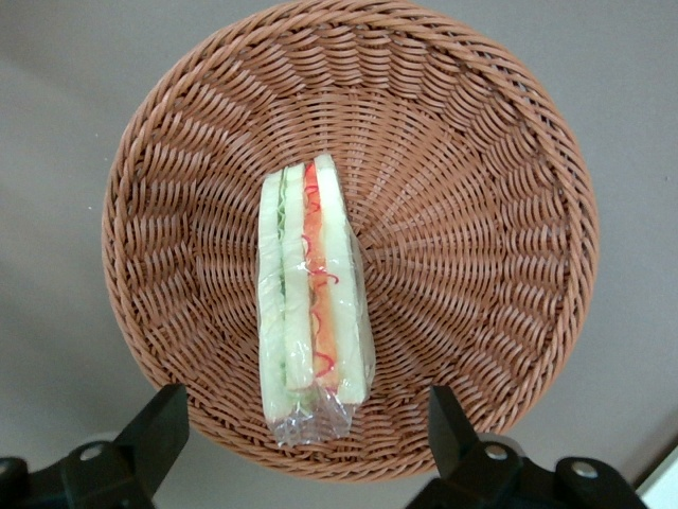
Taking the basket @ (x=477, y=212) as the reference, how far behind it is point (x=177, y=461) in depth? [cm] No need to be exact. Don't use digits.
seven centimetres

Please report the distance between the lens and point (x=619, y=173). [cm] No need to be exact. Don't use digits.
twenty-seven centimetres

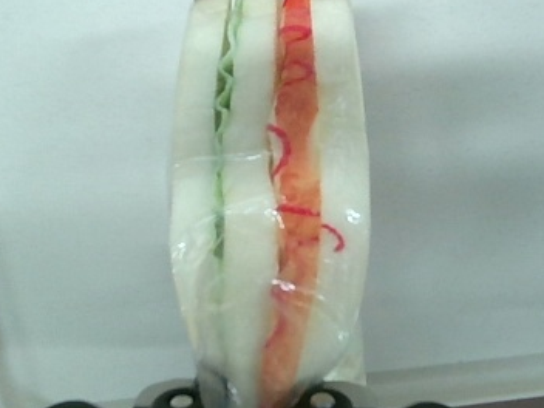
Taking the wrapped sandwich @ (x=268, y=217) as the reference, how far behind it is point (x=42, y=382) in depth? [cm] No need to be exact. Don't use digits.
nineteen centimetres

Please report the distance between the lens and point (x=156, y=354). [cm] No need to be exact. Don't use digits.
thirty-two centimetres

